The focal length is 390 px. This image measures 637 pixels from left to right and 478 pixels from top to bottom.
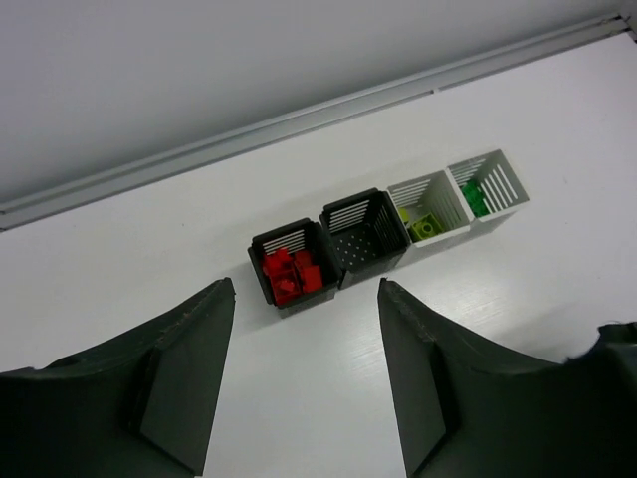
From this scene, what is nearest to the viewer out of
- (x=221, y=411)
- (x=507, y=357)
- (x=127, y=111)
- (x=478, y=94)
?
(x=507, y=357)

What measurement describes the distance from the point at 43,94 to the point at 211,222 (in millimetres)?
240

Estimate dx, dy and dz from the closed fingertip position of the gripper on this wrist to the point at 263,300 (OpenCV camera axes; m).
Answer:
(-0.071, 0.062, 0.366)

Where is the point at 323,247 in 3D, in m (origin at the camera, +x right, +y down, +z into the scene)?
(0.002, 0.009, 0.437)

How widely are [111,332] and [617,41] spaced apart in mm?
937

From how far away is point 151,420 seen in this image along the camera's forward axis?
79 mm

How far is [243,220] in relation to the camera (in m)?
0.552

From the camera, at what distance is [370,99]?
2.061 feet

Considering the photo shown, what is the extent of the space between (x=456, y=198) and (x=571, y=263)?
227mm

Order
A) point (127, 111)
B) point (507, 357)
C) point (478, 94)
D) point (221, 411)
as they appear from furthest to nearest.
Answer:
point (478, 94) > point (127, 111) > point (221, 411) > point (507, 357)

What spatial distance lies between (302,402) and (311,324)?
9.6cm

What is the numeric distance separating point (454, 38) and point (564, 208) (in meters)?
0.318

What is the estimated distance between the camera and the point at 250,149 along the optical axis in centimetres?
59.2

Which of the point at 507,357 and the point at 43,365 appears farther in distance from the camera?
the point at 43,365

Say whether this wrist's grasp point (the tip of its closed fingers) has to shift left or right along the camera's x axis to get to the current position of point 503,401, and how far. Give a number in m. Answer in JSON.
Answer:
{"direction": "right", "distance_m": 0.030}

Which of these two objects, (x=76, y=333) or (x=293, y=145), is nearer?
(x=76, y=333)

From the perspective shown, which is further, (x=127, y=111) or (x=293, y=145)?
(x=293, y=145)

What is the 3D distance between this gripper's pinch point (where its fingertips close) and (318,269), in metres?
0.315

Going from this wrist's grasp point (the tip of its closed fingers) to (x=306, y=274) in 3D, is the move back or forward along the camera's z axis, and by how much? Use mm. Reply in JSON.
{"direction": "forward", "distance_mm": 313}

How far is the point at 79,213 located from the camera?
21.57 inches

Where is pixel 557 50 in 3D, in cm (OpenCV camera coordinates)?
(41.3, -33.2, 67.7)

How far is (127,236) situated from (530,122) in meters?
0.637

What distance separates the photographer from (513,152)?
1.973ft

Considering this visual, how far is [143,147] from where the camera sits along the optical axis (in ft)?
1.868

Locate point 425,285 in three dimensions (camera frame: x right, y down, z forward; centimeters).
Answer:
(14.0, 6.2, 52.8)

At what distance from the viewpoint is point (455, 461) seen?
7.3cm

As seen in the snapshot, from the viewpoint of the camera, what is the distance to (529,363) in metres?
0.069
